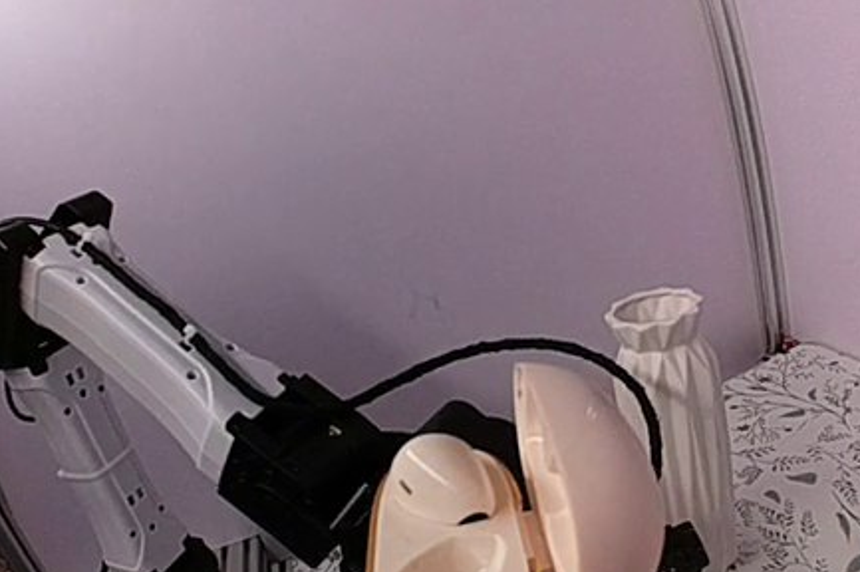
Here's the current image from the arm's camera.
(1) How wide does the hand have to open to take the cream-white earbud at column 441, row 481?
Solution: 14 mm.
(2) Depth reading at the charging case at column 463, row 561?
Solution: 85 mm.
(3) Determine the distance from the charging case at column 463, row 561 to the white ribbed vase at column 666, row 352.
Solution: 388 mm.
